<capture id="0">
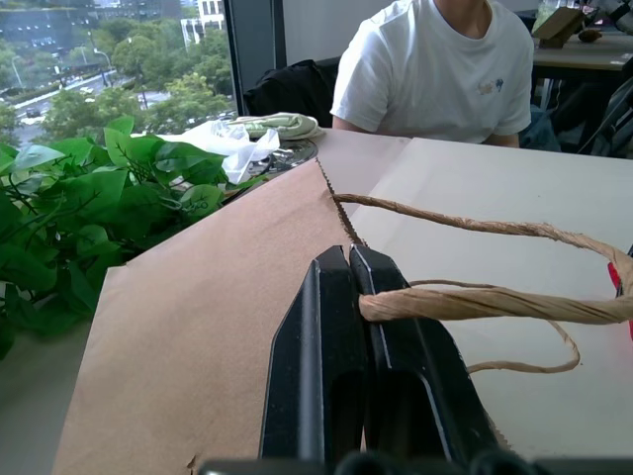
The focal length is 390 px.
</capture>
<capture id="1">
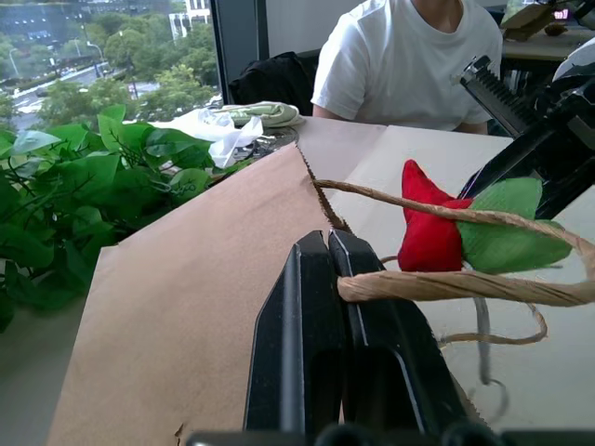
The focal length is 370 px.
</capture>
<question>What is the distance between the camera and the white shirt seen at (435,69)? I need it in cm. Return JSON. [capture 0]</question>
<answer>{"value_cm": 83.5}</answer>
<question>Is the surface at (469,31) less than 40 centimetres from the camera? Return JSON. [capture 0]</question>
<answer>{"value": false}</answer>
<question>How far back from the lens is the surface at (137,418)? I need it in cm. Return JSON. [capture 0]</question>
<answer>{"value_cm": 12.0}</answer>
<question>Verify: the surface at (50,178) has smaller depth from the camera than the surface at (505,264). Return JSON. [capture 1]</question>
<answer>{"value": false}</answer>
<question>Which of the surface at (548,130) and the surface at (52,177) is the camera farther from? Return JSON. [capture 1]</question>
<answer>{"value": "surface at (52,177)"}</answer>
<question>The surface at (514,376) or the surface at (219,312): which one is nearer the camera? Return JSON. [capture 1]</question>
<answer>{"value": "surface at (219,312)"}</answer>
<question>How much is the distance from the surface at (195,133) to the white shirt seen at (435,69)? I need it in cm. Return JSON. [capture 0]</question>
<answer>{"value_cm": 53.1}</answer>
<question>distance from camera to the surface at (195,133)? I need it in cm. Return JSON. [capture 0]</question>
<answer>{"value_cm": 65.2}</answer>
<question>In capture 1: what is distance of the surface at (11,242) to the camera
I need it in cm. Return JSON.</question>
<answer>{"value_cm": 29.4}</answer>
